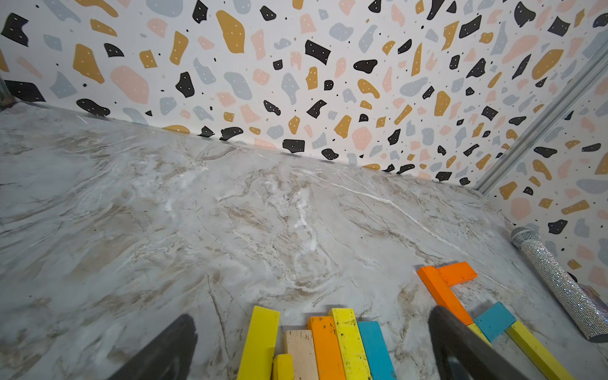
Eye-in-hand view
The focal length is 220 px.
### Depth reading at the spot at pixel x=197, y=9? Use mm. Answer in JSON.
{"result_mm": 374}

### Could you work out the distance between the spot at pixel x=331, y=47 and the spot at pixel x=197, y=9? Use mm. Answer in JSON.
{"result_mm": 237}

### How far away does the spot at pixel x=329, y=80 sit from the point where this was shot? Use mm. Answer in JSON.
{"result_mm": 482}

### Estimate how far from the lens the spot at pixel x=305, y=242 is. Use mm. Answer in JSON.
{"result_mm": 348}

